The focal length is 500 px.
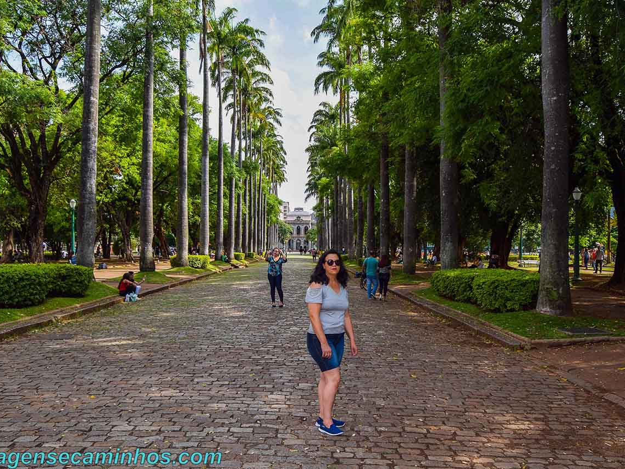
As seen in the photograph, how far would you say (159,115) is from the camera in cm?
2483

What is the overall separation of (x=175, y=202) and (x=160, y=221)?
13.6 feet

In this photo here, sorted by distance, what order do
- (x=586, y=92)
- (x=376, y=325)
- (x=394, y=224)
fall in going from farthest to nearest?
1. (x=394, y=224)
2. (x=586, y=92)
3. (x=376, y=325)

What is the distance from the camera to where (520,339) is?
339 inches

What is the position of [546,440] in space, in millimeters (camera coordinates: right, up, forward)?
(2056, -1809, 4319)

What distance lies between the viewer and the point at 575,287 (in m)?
20.4

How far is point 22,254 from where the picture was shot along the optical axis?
153ft

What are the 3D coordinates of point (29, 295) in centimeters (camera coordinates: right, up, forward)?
(-646, -140, 1145)

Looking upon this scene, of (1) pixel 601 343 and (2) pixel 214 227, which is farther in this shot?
(2) pixel 214 227

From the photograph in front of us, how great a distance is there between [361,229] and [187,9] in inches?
821

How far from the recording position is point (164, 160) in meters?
35.5

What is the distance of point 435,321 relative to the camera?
11.6 m

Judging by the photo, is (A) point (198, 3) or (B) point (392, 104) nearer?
(B) point (392, 104)

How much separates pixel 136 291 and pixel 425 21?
13889mm

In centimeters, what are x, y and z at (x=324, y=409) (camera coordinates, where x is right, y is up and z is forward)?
(10, -154, 436)

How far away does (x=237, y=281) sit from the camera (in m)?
24.3

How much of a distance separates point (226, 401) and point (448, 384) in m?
2.71

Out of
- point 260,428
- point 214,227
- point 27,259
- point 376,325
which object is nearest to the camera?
point 260,428

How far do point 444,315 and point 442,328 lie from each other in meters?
1.50

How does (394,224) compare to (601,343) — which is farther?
(394,224)

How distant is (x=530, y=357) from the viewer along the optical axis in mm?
7769

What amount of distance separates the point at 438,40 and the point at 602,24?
25.3 ft

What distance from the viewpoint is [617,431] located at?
181 inches
